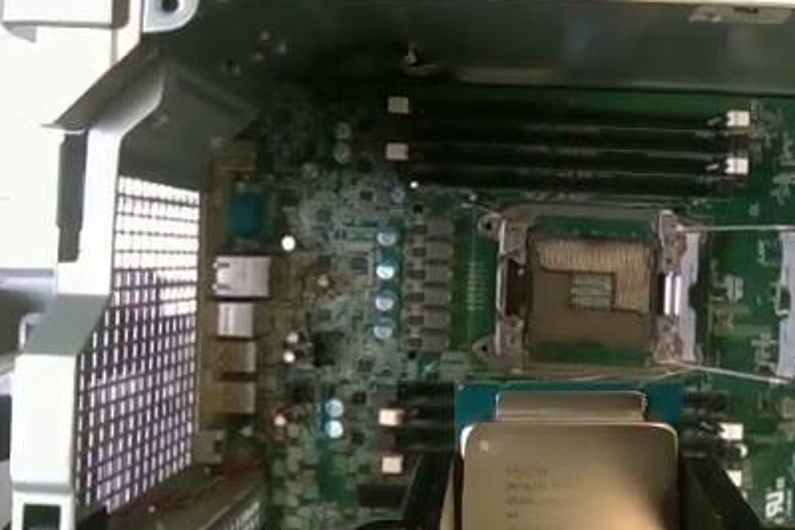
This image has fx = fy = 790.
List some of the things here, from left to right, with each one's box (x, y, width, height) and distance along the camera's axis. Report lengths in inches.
black RAM module: [393, 163, 344, 36], 14.0 in
metal CPU socket: [482, 205, 195, 162], 14.0 in

